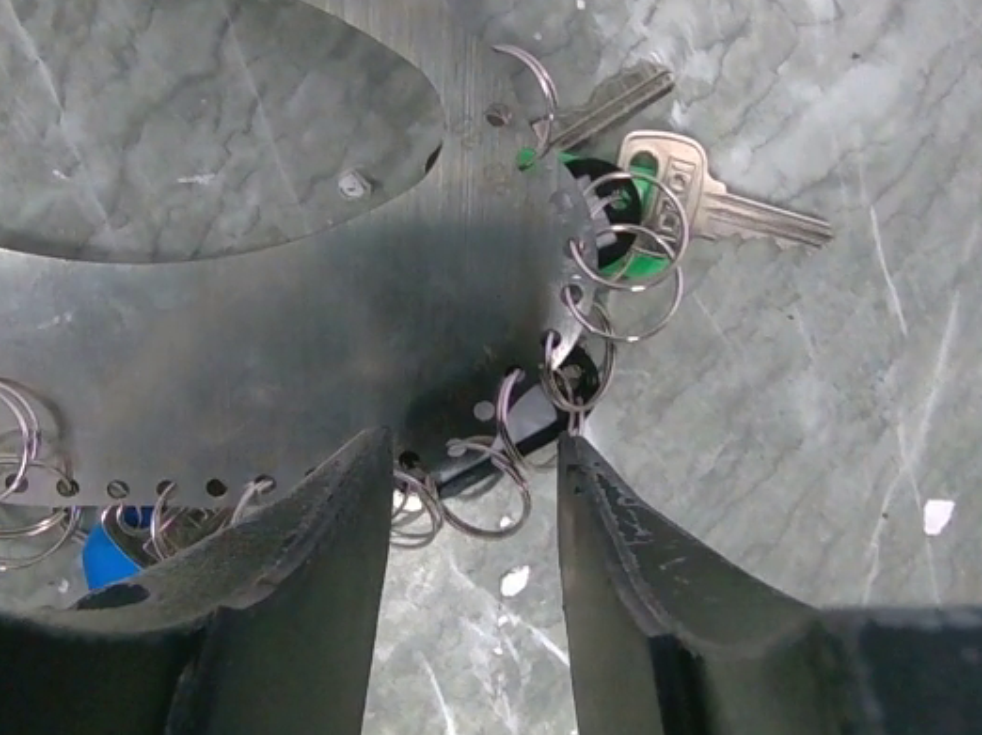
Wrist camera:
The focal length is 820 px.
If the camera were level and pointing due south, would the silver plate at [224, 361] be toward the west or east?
East
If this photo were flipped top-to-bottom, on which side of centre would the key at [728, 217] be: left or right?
Right
